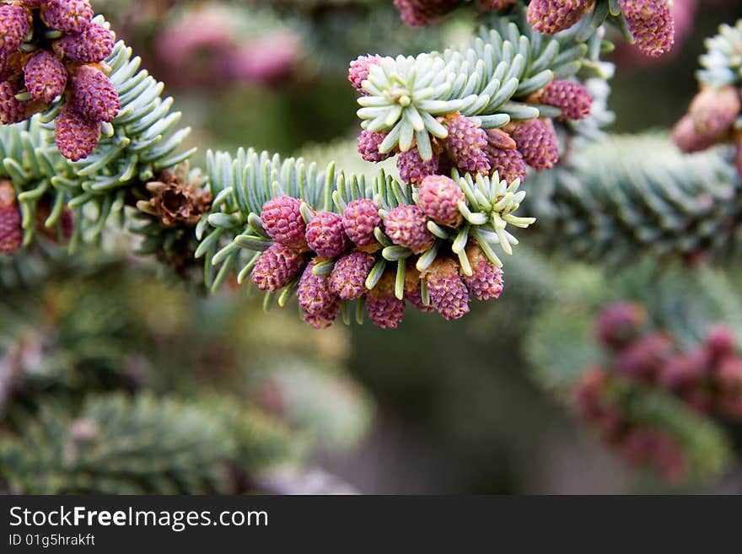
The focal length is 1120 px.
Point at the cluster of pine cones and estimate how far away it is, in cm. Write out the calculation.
Location: (357, 258)
Edge pixels: (263, 253), (501, 271)
Span in the image = √((501 - 263)² + (271 - 253)²) = 239 px
Physical span ≈ 3.7 cm
Distance from the camera = focal length · physical span / span in the image = 1120 · 3.7 / 239 = 17.3 cm
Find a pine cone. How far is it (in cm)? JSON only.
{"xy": [447, 289], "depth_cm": 16.6}
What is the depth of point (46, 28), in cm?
17.2
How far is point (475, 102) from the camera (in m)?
0.17
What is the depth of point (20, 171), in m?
0.20
